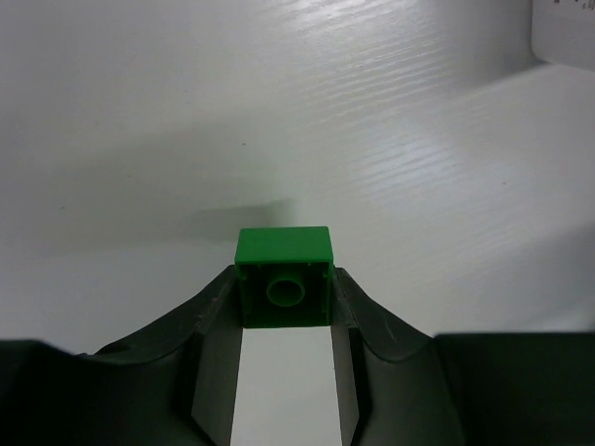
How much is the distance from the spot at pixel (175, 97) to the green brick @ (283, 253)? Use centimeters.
Approximately 6.8 cm.

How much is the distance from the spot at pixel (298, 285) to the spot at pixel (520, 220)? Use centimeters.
Approximately 12.5 cm.

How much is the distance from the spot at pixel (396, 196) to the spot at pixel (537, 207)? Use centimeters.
Approximately 7.6 cm.

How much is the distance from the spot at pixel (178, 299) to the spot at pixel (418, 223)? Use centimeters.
Approximately 11.8 cm.

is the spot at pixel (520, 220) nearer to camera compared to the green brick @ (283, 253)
No.

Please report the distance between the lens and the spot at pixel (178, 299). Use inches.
The spot at pixel (178, 299) sits about 7.1 in away.

